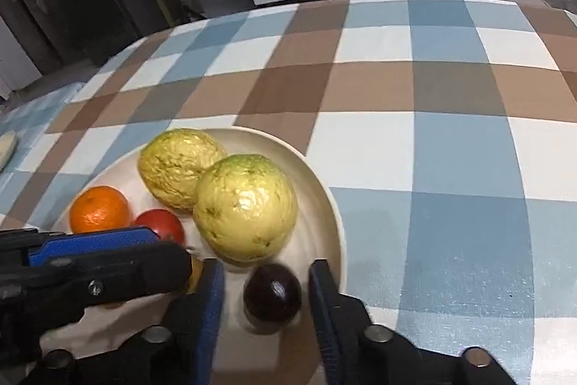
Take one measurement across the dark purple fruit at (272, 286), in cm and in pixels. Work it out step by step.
Physical span ~ 2.4 cm
Edges: (272, 263), (272, 324)
Span in pixels = 324 - 263 = 61 px
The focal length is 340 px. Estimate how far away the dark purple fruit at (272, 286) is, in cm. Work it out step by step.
Depth = focal length * physical span / span in pixels = 340 * 2.4 / 61 = 13.4 cm
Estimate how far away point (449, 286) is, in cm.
13.0
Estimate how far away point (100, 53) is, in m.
1.90
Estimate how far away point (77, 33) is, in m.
1.80
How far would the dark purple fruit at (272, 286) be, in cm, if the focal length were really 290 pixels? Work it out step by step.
Depth = focal length * physical span / span in pixels = 290 * 2.4 / 61 = 11.4 cm
